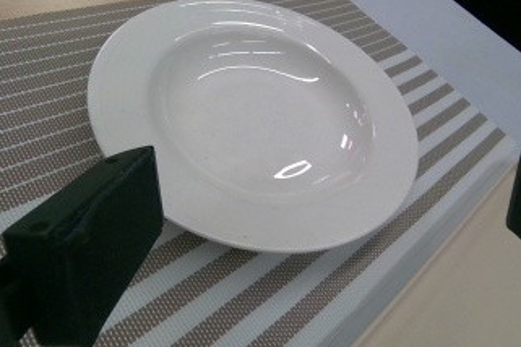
Looking at the plate, how wide is it?

7.9 inches

Please tell me the depth of the plate as seen from the camera.

10.5 inches

